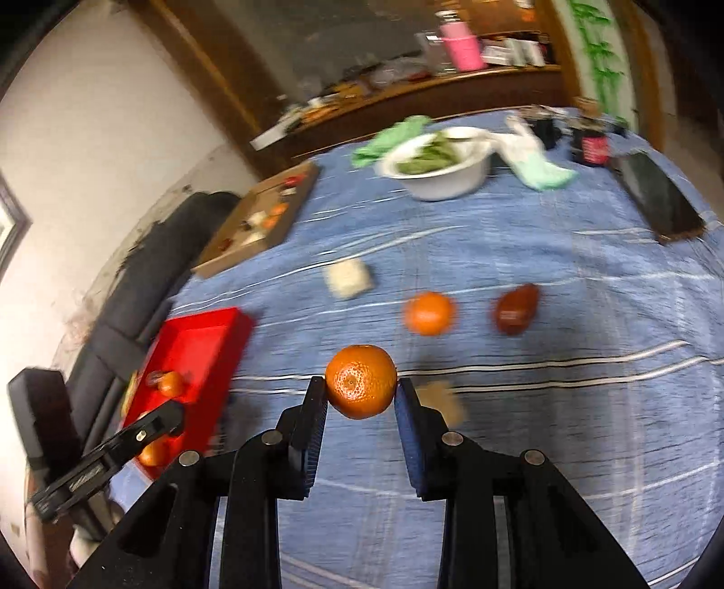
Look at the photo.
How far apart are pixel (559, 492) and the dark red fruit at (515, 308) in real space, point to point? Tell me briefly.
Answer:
Estimated: 132 mm.
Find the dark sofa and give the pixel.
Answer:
(149, 267)
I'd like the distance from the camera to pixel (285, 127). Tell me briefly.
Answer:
Maybe 885 mm.
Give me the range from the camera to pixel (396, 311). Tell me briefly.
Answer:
Pixel (396, 311) sits about 239 mm away.
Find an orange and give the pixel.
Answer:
(360, 380)
